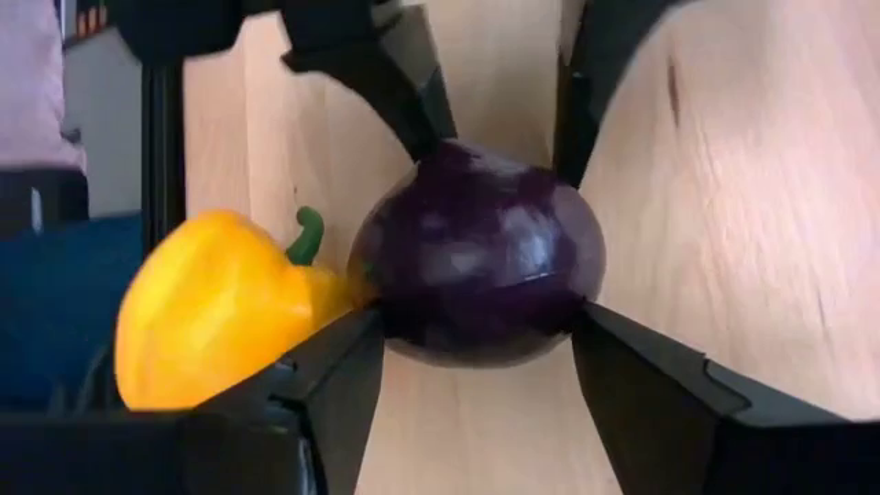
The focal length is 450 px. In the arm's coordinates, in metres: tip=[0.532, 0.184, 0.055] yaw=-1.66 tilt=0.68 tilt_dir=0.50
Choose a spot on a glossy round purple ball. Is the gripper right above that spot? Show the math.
Glossy round purple ball: at (479, 257)
Spot straight below the gripper: (480, 322)
Error right in the image: about 0.010 m
Error up in the image: about 0.011 m
Image right, in the arm's axes = (cos(yaw), sin(yaw)) = (cos(-1.66), sin(-1.66)) = (-0.089, -0.996)
Image up, in the arm's axes = (-sin(yaw), cos(yaw)) = (0.996, -0.089)
Move = error right * image right + error up * image up = 0.010 * (-0.089, -0.996) + 0.011 * (0.996, -0.089) = (0.010, -0.011) m
New position = tip + move = (0.532, 0.184) + (0.010, -0.011) = (0.542, 0.173) m
Distance to move = sqrt(0.010^2 + (-0.011)^2) = 0.015 m
Lined up (within 0.02 m)? 0.015 < 0.02, so yes
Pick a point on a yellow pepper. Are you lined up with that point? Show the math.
Yellow pepper: at (219, 310)
Spot straight below the gripper: (480, 322)
Error right in the image: about -0.068 m
Error up in the image: about 0.004 m
Image right, in the arm's axes = (cos(yaw), sin(yaw)) = (cos(-1.66), sin(-1.66)) = (-0.089, -0.996)
Image up, in the arm's axes = (-sin(yaw), cos(yaw)) = (0.996, -0.089)
Move = error right * image right + error up * image up = -0.068 * (-0.089, -0.996) + 0.004 * (0.996, -0.089) = (0.010, 0.067) m
New position = tip + move = (0.532, 0.184) + (0.010, 0.067) = (0.542, 0.251) m
Distance to move = sqrt(0.010^2 + 0.067^2) = 0.068 m
Lined up (within 0.02 m)? 0.068 >= 0.02, so no
